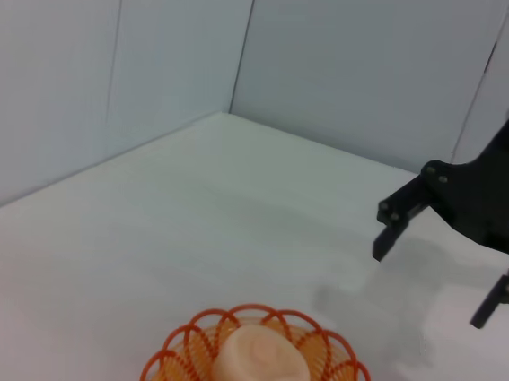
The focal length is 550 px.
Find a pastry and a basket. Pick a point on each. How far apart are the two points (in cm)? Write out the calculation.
Pastry: pixel (258, 359), depth ~ 34.3 cm
Basket: pixel (176, 355), depth ~ 35.0 cm
Offset across the image ~ 5.2 cm
Depth offset = 35.0 - 34.3 = 0.7 cm
Total distance = sqrt(offset across the image**2 + depth offset**2) = sqrt(5.2**2 + 0.7**2) = 5.2 cm
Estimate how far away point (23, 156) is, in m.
0.561
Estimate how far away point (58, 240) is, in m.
0.518
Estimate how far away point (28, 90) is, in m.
0.534
